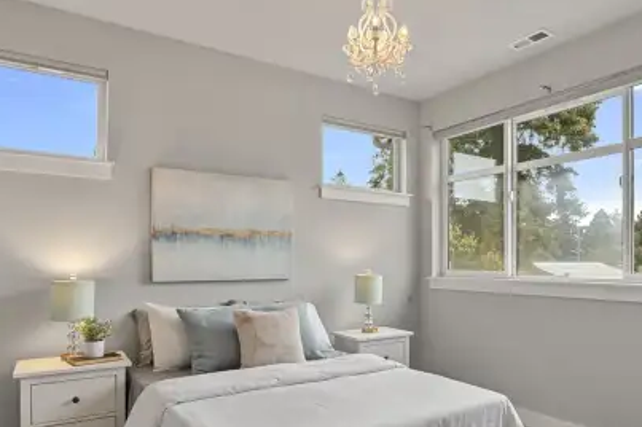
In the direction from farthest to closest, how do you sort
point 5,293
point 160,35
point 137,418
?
point 160,35 > point 5,293 > point 137,418

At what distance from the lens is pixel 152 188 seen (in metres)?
3.50

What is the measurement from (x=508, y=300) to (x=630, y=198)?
1170 mm

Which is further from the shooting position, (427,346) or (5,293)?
(427,346)

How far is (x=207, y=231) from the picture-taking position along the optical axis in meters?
3.66

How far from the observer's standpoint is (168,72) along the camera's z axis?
11.9ft

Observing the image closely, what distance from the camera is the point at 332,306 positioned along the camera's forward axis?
4.18 m

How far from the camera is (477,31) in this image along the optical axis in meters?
3.32

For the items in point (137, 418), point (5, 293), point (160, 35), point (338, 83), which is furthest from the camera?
point (338, 83)

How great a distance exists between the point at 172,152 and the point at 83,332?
1318mm

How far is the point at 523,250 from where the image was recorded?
3880 mm

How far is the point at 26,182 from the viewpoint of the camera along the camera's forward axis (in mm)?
3173

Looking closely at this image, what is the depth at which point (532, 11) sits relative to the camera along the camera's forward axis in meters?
3.06

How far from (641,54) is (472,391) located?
2.35m

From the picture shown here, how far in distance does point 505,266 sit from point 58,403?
3.23m

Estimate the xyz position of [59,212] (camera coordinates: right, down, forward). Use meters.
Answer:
(-1.59, 0.01, 3.24)

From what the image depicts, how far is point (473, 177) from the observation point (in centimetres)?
436

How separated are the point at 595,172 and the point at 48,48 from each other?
3663 millimetres

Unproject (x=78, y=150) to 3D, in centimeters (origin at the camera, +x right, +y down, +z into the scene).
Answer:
(-154, -39, 340)

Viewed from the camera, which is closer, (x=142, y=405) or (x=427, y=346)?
(x=142, y=405)

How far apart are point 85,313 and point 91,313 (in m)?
0.05

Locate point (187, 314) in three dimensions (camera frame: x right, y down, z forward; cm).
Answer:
(-81, 63, 311)

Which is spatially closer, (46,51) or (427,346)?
(46,51)
